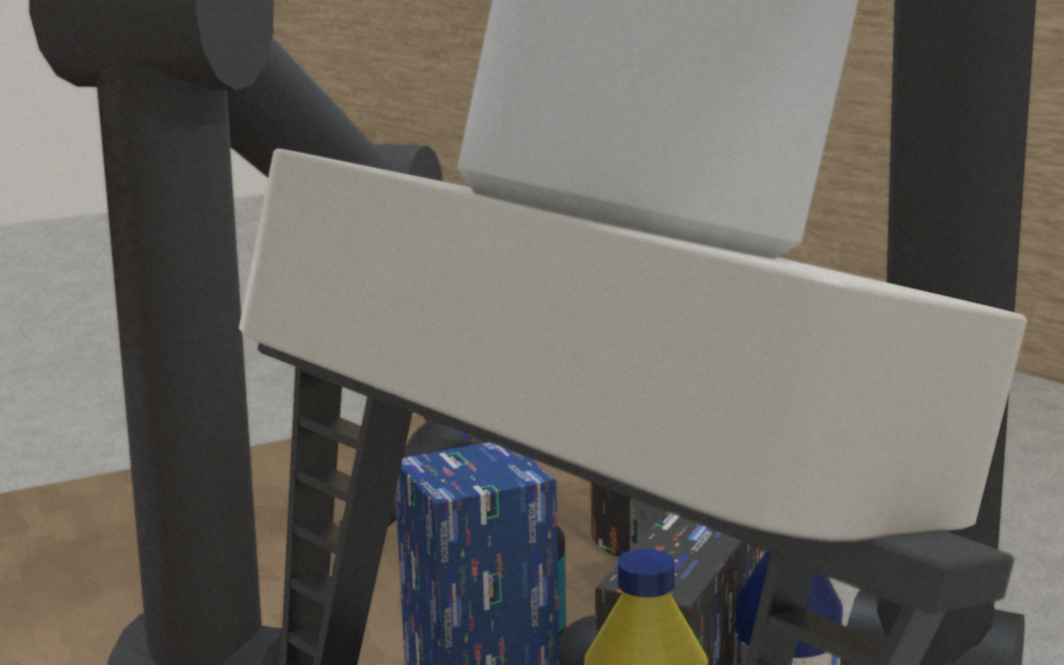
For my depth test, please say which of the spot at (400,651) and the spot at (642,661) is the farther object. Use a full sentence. Between the spot at (400,651) and the spot at (642,661), the object deeper in the scene is the spot at (400,651).
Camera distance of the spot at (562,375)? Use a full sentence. The spot at (562,375) has a depth from the camera of 17.1 centimetres.
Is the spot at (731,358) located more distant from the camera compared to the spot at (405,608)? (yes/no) No.
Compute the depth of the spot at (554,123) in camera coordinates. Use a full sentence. The distance between the lens and the spot at (554,123) is 17.9 centimetres.
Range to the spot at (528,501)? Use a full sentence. Looking through the camera, the spot at (528,501) is about 81.4 centimetres away.
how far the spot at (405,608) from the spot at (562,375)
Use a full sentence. Measured in 3D, the distance from the spot at (405,608) to the spot at (562,375) is 72.6 centimetres.
